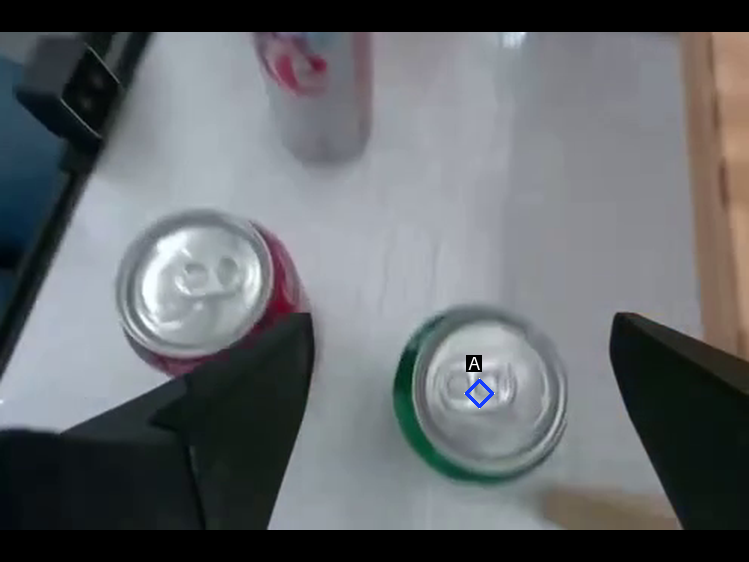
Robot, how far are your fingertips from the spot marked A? 6.6 cm
